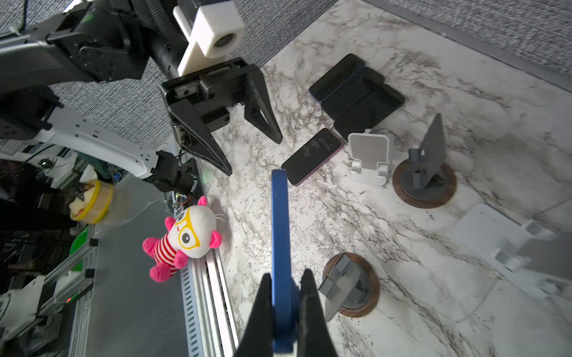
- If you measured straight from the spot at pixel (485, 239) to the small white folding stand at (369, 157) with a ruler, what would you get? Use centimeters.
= 19.5
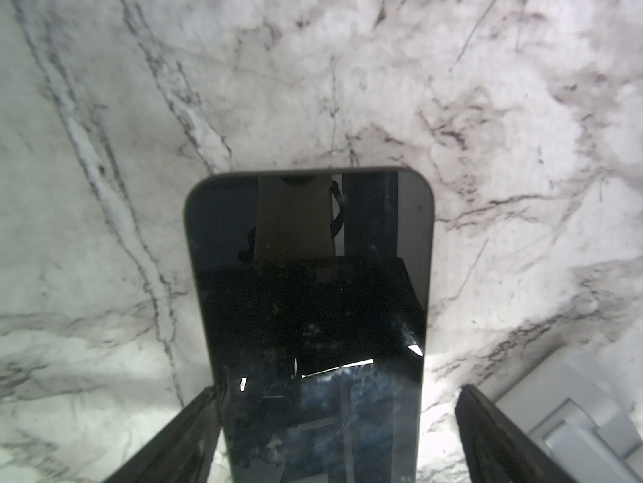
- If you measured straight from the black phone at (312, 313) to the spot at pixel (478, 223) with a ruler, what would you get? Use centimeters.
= 6.5
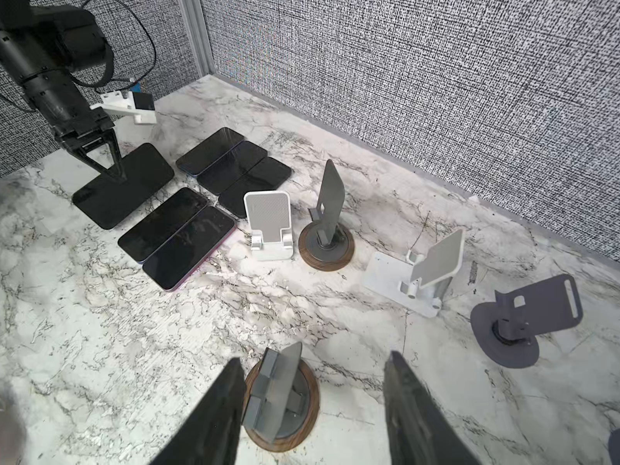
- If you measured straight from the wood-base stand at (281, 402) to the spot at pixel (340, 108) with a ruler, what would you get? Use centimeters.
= 58.6
